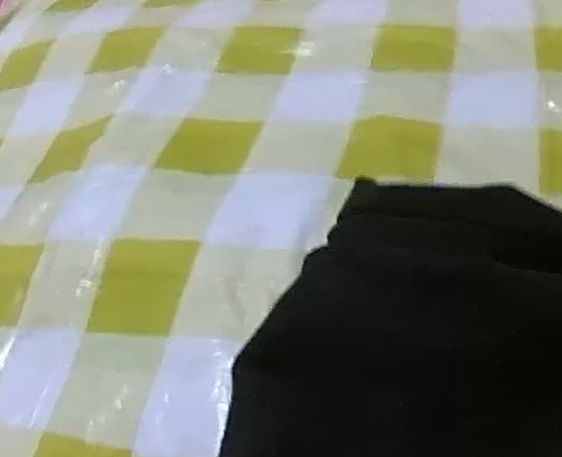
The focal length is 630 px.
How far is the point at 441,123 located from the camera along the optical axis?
13.85 inches

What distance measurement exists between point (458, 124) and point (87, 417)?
0.813ft

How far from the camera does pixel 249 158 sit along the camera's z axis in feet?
1.191

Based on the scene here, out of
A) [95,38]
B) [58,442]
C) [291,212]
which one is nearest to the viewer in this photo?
[58,442]

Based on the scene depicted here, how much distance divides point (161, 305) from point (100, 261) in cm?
5.5

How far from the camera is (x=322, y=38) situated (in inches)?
17.50

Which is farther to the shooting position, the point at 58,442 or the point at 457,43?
the point at 457,43

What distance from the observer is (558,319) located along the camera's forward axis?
195mm

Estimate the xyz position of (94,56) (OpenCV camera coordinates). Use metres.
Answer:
(-0.148, -0.145, 0.494)

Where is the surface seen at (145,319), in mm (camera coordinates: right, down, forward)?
(-64, 42, 297)

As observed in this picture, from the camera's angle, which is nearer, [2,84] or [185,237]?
[185,237]

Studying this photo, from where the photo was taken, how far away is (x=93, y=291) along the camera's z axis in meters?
0.321

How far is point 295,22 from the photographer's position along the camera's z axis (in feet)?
1.538

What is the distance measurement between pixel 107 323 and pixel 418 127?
0.649ft

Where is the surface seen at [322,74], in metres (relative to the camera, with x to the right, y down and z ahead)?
(0.027, -0.101, 0.412)

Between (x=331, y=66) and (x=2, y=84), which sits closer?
(x=331, y=66)

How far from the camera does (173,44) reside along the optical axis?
0.478 m

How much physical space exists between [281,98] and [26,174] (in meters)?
0.179

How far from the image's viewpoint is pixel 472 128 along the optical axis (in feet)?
1.124

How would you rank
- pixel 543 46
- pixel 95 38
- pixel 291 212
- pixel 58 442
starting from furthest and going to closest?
pixel 95 38, pixel 543 46, pixel 291 212, pixel 58 442

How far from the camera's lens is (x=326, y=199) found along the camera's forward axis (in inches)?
12.82

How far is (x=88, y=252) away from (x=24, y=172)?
4.73 inches

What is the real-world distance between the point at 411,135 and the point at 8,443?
26.4 cm
